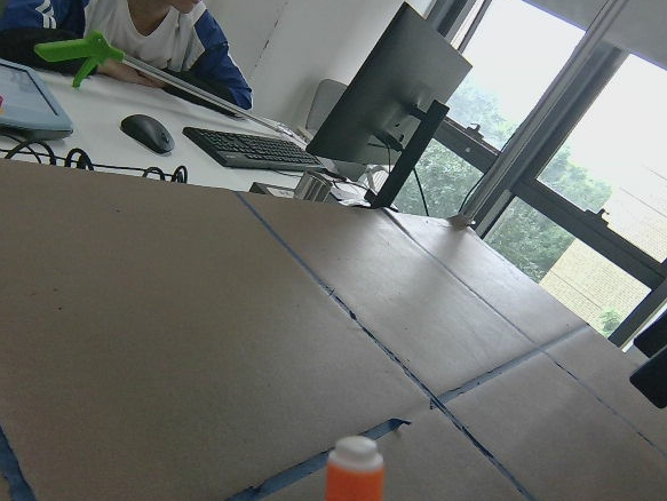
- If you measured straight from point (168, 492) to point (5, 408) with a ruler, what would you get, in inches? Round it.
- 4 inches
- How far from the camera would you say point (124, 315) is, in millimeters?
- 419 millimeters
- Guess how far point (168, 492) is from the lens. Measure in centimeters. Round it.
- 31 centimeters
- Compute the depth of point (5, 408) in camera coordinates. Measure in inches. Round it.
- 12 inches
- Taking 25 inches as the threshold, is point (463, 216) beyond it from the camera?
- Yep
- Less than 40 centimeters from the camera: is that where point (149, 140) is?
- Nope
